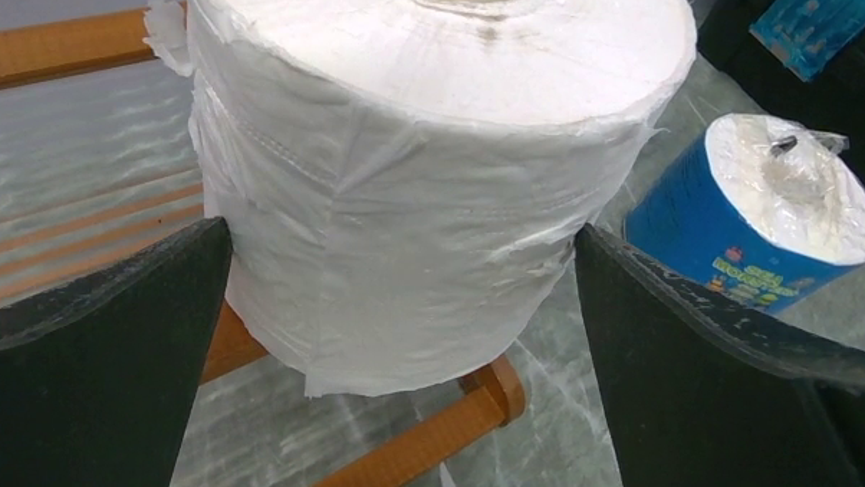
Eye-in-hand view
### The plain white roll seen at x=437, y=55 — depth, in mm?
From the look of it, the plain white roll seen at x=437, y=55 is 108 mm from the camera.

### Gripper pointing at the plain white roll seen at x=437, y=55 with under 37 mm of offset from its axis?
no

